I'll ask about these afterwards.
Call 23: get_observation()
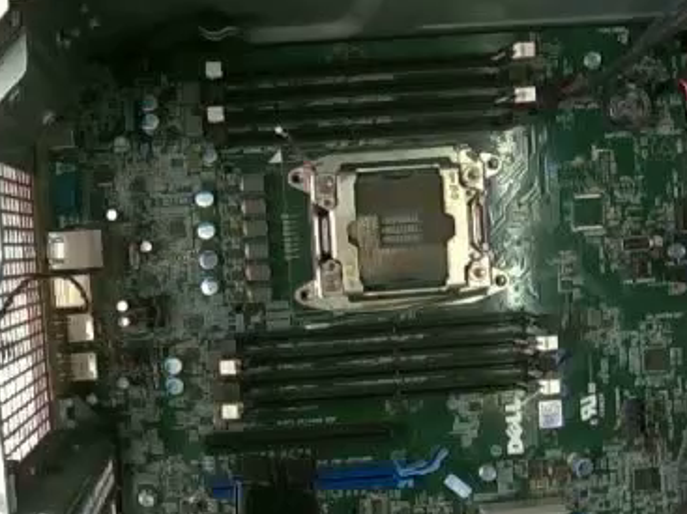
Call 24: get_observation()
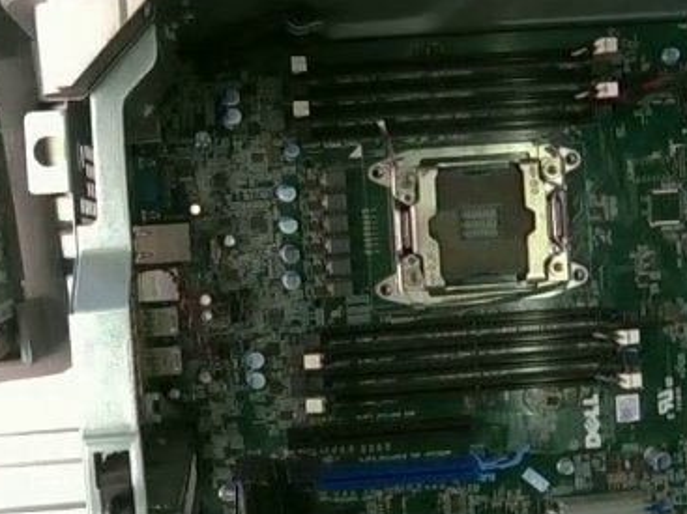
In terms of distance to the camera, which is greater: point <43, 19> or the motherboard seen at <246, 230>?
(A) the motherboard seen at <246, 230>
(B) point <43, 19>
A
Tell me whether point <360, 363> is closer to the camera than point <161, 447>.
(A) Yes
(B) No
B
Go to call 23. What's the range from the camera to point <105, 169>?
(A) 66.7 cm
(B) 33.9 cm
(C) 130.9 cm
B
